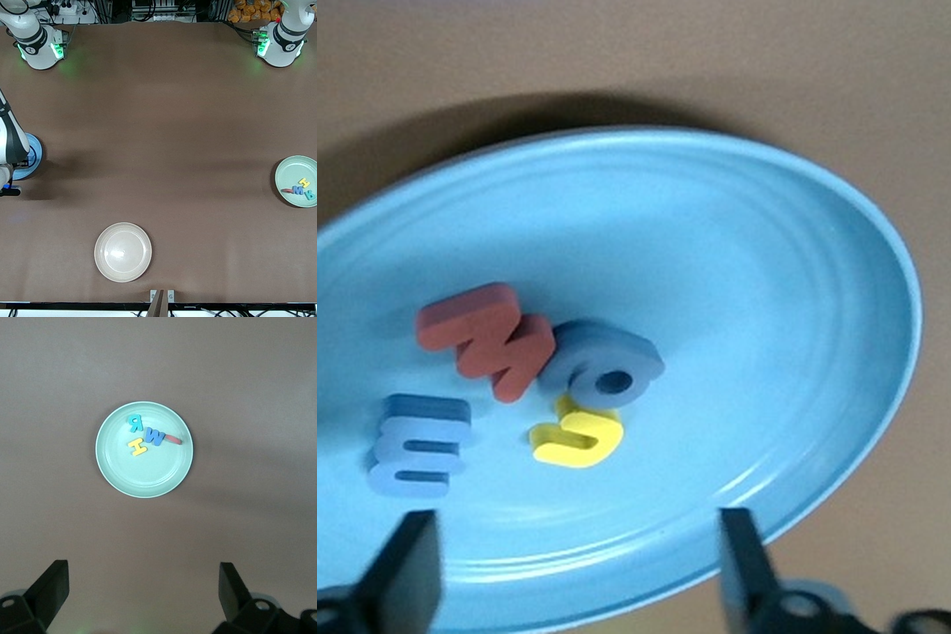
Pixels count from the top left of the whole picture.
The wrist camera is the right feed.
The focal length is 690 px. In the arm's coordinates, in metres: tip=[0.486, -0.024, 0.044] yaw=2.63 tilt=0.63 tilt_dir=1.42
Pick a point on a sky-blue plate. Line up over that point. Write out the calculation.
Sky-blue plate: pixel (799, 248)
Going straight down, the gripper lands at: (548, 398)
Error right in the image ≈ 0.072 m
Error up in the image ≈ 0.040 m
Image right, in the arm's axes = (cos(yaw), sin(yaw)) = (cos(2.63), sin(2.63)) = (-0.872, 0.490)
Image up, in the arm's axes = (-sin(yaw), cos(yaw)) = (-0.490, -0.872)
Move = error right * image right + error up * image up = 0.072 * (-0.872, 0.490) + 0.040 * (-0.490, -0.872) = (-0.082, 0.000) m
Goal = tip + move = (0.486, -0.024) + (-0.082, 0.000) = (0.404, -0.024) m
Distance to move = sqrt((-0.082)^2 + 0.000^2) = 0.082 m
Lined up already (within 0.02 m)? 0.082 >= 0.02, so no
